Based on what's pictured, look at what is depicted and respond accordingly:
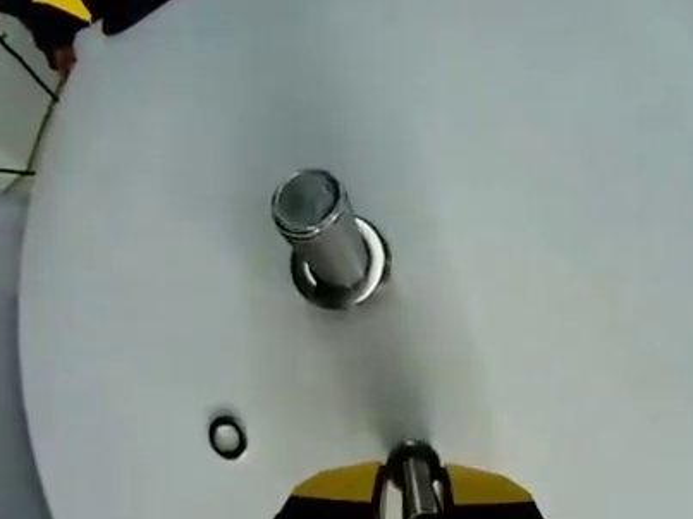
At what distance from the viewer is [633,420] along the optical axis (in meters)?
0.108

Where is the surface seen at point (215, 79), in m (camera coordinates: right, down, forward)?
(-0.085, -0.115, 0.202)

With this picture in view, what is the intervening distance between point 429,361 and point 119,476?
0.165 meters

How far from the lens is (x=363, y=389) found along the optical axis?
13.2 cm

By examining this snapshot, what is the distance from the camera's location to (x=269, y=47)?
204 mm

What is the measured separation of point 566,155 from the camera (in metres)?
0.151

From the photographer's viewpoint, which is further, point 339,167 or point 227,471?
point 339,167

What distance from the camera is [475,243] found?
0.143m

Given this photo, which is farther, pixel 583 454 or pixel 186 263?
pixel 186 263

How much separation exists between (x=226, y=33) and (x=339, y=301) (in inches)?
8.75

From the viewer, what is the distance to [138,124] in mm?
203

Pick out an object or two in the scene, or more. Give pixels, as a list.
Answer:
- small bolt [418,488]

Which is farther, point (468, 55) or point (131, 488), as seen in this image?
point (468, 55)

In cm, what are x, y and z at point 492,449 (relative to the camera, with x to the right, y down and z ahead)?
(5.4, 7.1, 11.6)

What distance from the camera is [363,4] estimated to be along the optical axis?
0.208m

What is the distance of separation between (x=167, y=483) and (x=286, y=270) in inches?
4.50

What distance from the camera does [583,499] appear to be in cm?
10.1

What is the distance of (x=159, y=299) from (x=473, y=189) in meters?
0.153
